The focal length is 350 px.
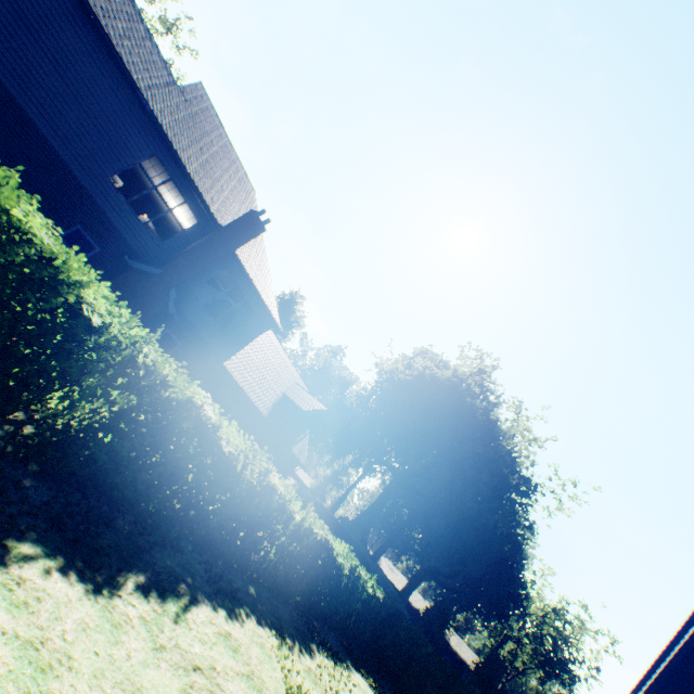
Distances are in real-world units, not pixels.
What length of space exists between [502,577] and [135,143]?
60833mm

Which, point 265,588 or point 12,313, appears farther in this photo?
point 265,588

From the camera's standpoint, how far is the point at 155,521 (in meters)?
7.25

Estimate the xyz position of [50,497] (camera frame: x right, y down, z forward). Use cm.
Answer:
(-456, 231, 534)

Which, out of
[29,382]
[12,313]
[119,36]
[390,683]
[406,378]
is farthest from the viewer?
[406,378]

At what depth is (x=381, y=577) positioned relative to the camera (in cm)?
3136

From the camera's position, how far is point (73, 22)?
1077 centimetres

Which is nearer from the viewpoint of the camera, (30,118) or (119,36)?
(30,118)

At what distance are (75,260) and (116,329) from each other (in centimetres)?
123

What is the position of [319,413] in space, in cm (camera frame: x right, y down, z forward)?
(-189, 456, 2375)

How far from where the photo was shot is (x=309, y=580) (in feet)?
38.3

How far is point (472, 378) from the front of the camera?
45.7 metres

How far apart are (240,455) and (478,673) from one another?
51.2 meters

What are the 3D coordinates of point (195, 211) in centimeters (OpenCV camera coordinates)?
(-640, -571, 1468)

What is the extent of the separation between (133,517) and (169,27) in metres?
40.3

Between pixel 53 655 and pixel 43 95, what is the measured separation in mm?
14788

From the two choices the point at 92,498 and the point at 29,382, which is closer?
the point at 29,382

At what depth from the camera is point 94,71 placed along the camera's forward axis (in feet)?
37.5

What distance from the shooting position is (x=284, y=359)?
25.6m

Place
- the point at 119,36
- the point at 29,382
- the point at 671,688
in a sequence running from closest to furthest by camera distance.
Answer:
the point at 29,382 → the point at 671,688 → the point at 119,36

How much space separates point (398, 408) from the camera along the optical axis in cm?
5075

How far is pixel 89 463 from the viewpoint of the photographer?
6.23 m

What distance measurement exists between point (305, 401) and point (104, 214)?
48.6ft
